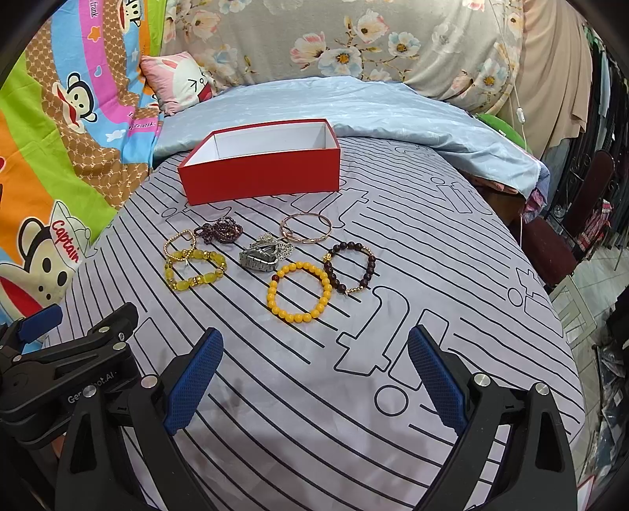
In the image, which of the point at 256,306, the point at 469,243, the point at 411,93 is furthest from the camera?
the point at 411,93

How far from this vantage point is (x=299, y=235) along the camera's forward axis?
280 millimetres

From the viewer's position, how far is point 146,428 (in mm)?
45

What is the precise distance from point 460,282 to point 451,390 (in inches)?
7.69

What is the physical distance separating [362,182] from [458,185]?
0.588ft

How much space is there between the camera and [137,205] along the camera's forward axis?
0.346 metres

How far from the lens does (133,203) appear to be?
349 millimetres

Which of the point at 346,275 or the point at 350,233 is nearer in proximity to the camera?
the point at 346,275

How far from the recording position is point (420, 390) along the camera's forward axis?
0.520ft

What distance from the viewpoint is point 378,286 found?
0.229m

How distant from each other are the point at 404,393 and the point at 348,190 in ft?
0.900

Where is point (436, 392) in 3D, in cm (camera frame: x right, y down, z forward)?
(4.7, 5.0, 7.7)

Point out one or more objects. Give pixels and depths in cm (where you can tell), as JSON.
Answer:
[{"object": "rose-gold bangle", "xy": [307, 230]}, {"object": "chair", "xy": [570, 220]}, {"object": "silver watch", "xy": [262, 258], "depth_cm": 23.9}, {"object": "light blue quilt", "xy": [354, 106], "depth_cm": 62.6}]

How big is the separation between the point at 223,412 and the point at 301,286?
13.4 centimetres

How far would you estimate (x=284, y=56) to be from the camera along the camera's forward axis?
0.877 m

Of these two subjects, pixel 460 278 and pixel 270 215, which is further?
pixel 270 215

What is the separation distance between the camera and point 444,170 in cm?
40.7

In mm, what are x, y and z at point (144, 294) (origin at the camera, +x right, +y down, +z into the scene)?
(-192, 33, 223)
